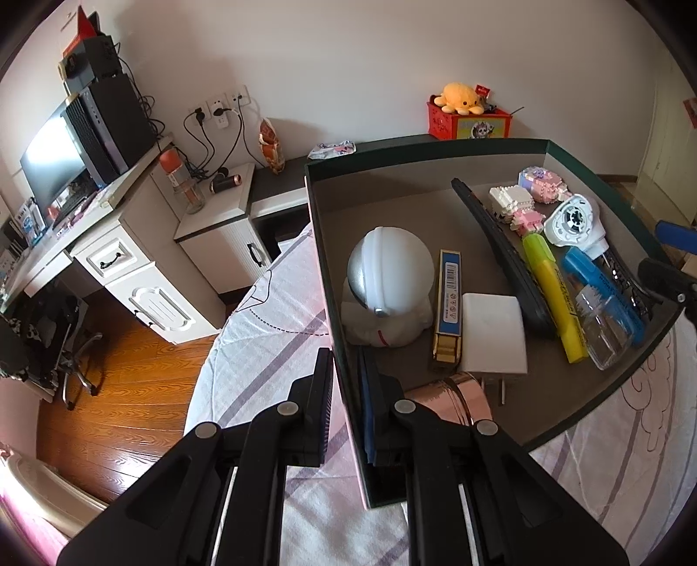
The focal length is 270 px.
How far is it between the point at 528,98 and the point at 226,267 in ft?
5.66

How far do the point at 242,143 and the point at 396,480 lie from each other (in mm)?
1196

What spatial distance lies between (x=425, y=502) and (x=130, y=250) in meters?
0.90

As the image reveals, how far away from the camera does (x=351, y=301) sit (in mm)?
150

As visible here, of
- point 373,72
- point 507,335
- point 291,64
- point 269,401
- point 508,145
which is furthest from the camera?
point 373,72

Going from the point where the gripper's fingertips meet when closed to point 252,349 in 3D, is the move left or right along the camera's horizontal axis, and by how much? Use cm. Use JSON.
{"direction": "left", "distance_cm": 6.2}

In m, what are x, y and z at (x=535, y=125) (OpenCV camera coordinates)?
(1.105, -0.922, 1.025)

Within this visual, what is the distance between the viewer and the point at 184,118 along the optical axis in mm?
802

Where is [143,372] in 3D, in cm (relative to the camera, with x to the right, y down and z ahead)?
(-97.3, 42.1, 100.1)

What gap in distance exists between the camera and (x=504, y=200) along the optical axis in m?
0.19

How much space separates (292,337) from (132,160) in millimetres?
937

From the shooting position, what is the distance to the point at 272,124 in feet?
3.06

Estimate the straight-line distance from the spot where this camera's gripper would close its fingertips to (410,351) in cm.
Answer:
4.2

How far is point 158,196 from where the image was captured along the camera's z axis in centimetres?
73.9

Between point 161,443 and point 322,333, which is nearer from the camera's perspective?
point 322,333

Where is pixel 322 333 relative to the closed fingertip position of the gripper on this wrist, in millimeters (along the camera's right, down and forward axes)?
(-13, -4, 45)

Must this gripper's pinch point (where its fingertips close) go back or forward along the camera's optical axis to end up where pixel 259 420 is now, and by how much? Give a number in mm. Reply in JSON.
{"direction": "back", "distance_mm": 60}

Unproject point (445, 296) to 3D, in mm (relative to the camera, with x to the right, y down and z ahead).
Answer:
(61, 6, 151)

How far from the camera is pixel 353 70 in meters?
0.81

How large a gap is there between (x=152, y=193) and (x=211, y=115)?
0.41 meters

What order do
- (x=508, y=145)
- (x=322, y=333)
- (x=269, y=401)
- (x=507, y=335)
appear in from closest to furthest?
(x=507, y=335)
(x=269, y=401)
(x=322, y=333)
(x=508, y=145)

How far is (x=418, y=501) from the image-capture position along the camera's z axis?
4.4cm

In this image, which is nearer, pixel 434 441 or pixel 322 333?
pixel 434 441

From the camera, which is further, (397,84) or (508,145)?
(397,84)

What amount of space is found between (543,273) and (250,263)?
0.98 meters

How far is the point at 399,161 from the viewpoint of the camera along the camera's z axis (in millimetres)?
218

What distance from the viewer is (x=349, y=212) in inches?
9.42
